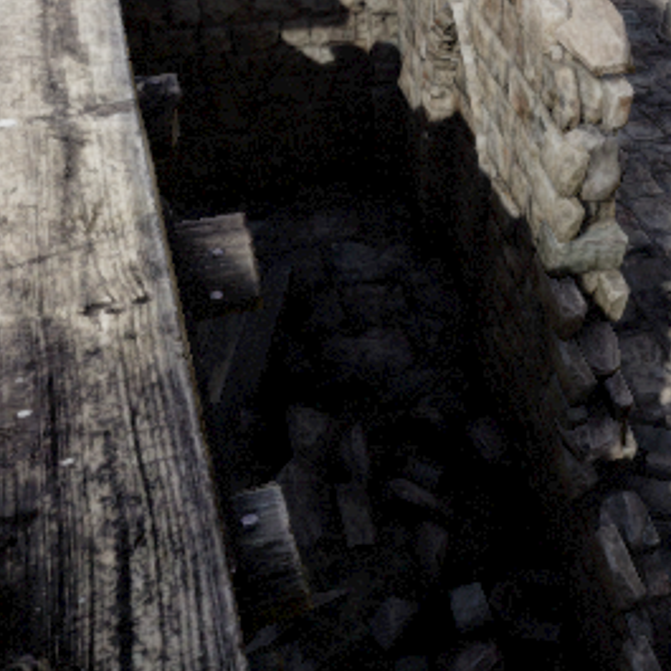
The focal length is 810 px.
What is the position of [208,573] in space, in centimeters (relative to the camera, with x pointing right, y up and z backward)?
(-29, -60, -227)

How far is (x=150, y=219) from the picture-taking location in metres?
3.20

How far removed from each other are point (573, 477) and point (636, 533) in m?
0.74

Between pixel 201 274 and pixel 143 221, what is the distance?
0.30 meters

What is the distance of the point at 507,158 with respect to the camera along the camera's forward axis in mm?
7467

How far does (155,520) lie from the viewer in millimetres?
2383

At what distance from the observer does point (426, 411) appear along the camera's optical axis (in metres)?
9.07

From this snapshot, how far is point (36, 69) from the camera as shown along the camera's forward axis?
3887 mm

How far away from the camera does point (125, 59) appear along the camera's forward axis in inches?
157

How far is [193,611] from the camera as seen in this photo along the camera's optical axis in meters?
2.21

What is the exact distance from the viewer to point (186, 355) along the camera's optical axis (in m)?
2.76

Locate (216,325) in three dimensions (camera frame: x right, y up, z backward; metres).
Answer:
(-1.25, 0.16, -9.98)

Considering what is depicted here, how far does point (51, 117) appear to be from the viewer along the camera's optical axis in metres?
3.65

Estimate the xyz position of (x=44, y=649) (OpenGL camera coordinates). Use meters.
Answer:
(-0.64, -0.72, -2.19)
